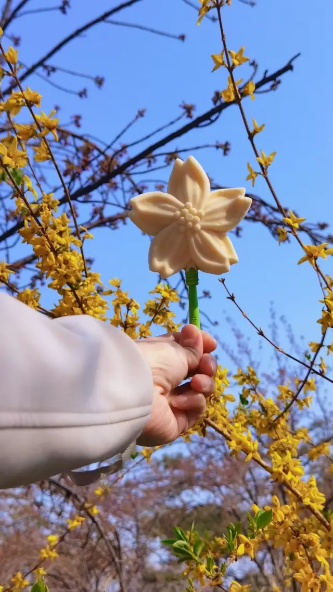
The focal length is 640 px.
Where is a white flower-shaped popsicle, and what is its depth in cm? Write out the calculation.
Position in the image: (189, 221)
Edge pixels: (188, 158), (191, 266)
Span in the image = √((191 - 188)² + (266 - 158)²) = 108 px
Real span ≈ 8.2 cm
Depth = focal length × real span / span in the image = 640 × 8.2 / 108 = 48.6 cm
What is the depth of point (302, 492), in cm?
57.5
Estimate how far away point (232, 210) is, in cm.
49.2
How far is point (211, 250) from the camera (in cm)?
48.5
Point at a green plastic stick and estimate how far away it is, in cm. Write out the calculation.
Position in the image: (193, 296)
Edge pixels: (191, 267), (198, 328)
Span in the image = √((198 - 191)² + (328 - 267)²) = 61 px
Real span ≈ 4.7 cm
Depth = focal length × real span / span in the image = 640 × 4.7 / 61 = 49.3 cm
